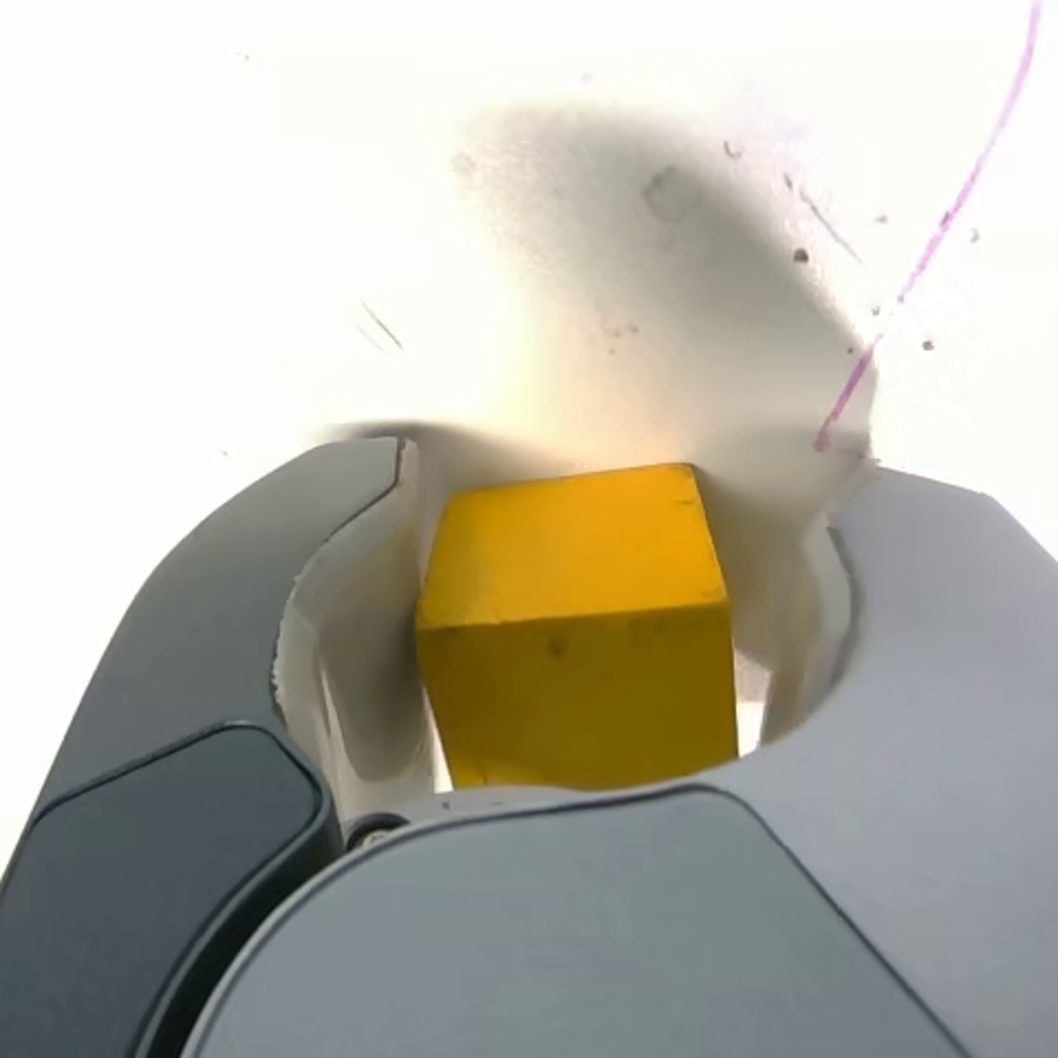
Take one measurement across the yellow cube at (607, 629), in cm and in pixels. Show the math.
Real size ≈ 3.8 cm
Edge pixels: (417, 652), (730, 615)
Size in pixels = √((730 - 417)² + (652 - 615)²) = 315 px
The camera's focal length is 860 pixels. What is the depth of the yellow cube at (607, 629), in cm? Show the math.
Depth = focal length · real size / size in pixels = 860 · 3.8 / 315 = 10.4 cm
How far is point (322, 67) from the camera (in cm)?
11.2
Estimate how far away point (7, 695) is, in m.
0.184
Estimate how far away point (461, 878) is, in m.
0.056
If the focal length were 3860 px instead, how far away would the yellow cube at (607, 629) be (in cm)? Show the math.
Depth = focal length · real size / size in pixels = 3860 · 3.8 / 315 = 46.6 cm
